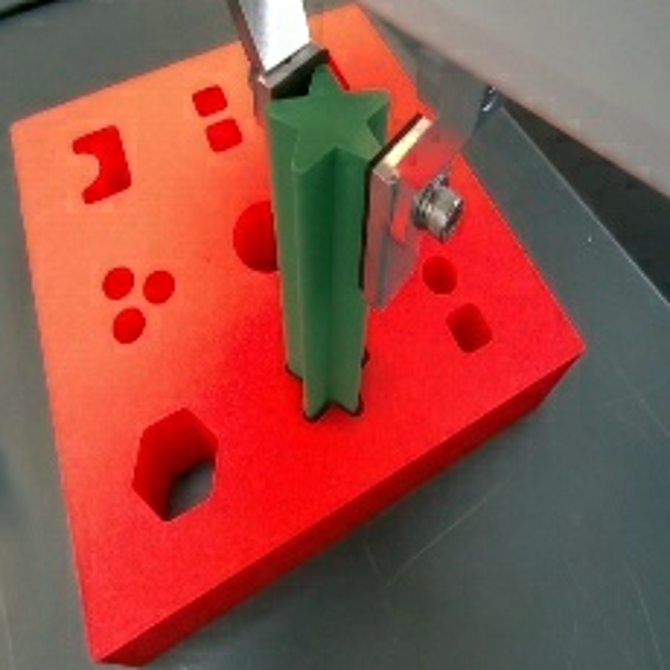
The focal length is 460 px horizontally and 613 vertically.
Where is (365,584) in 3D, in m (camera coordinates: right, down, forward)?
(0.014, 0.090, 0.219)

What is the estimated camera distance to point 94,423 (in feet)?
0.615

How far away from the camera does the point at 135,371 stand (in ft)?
0.646

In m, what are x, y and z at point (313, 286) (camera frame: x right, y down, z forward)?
(-0.007, -0.011, 0.137)

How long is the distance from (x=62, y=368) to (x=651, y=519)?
0.294 meters

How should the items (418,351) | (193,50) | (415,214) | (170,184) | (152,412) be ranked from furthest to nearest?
(193,50)
(170,184)
(418,351)
(152,412)
(415,214)

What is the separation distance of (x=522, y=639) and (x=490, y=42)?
0.693 ft

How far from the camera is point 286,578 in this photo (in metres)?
0.217

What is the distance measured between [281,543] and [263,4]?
0.457 ft

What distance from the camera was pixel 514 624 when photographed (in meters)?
0.217

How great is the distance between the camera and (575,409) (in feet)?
0.861

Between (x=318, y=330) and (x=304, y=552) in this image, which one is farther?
(x=304, y=552)

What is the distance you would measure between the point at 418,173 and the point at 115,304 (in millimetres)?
162

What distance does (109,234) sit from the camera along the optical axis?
0.225 meters

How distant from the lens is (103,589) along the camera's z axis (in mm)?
164

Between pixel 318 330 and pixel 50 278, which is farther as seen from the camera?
pixel 50 278

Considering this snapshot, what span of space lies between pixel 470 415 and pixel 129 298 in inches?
6.40

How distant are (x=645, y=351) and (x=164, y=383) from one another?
27.5cm

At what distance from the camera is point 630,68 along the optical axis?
2.41 inches

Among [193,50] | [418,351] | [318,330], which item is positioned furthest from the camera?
[193,50]

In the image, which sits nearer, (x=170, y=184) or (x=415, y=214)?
(x=415, y=214)

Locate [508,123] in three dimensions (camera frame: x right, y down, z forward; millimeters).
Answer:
(133, -122, 352)

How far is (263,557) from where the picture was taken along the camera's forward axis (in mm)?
175
